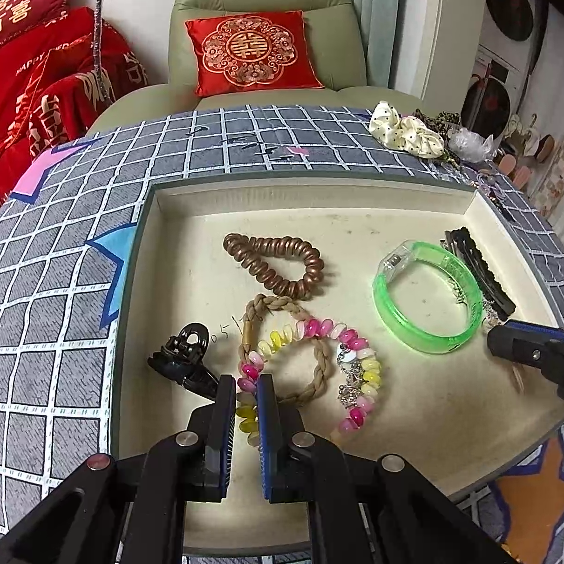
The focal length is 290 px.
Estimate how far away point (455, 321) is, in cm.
15.3
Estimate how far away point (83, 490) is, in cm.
5.3
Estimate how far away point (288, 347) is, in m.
0.147
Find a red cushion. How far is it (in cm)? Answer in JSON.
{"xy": [279, 63], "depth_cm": 65.4}
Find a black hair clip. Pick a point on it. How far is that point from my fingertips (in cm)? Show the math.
Where the fingertips would meet: at (246, 384), depth ~ 13.1 cm
Black hair clip: at (178, 362), depth ~ 12.8 cm
Ahead = object depth - fingertip depth = 12.8 - 13.1 = -0.3 cm
Right of the fingertips ~ -3.2 cm
Down from the fingertips ~ -1.1 cm
Straight-line distance = sqrt(ahead**2 + right**2 + down**2) = sqrt((-0.3)**2 + (-3.2)**2 + (-1.1)**2) = 3.4 cm
